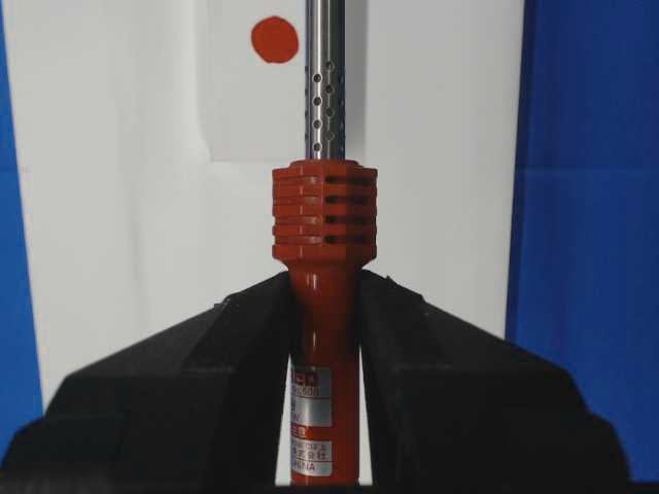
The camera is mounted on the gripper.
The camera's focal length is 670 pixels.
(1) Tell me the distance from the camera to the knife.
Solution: knife not visible
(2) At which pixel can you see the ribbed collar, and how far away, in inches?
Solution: [324, 210], 5.7 inches
